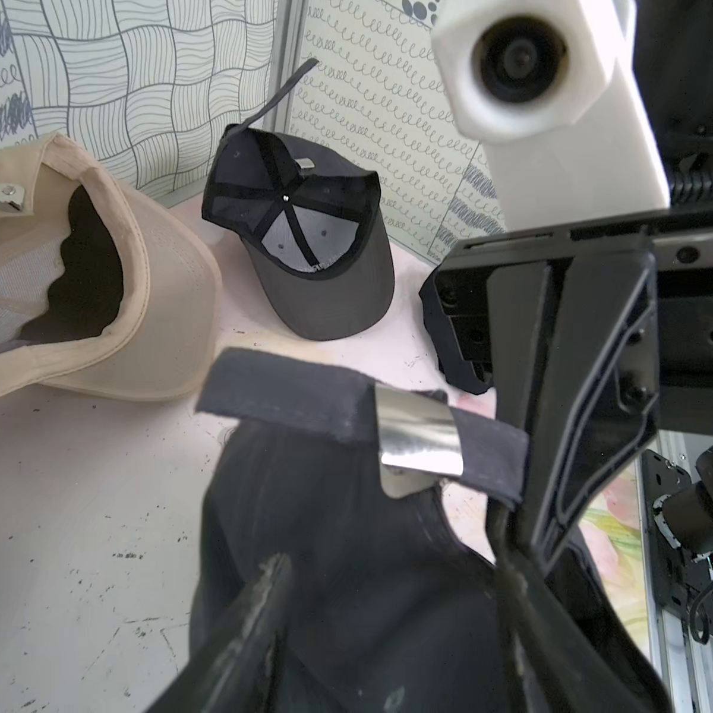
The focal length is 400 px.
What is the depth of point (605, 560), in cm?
43.2
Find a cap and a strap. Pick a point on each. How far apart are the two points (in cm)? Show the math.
Cap: pixel (43, 280), depth: about 37.9 cm
Strap: pixel (308, 65), depth: about 44.6 cm
Difference across the image: about 33.4 cm
Depth difference = 44.6 - 37.9 = 6.7 cm
Distance = sqrt(difference across the image^2 + depth difference^2) = sqrt(33.4^2 + 6.7^2) = 34.1 cm
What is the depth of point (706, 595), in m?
0.392
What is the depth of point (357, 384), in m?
0.091
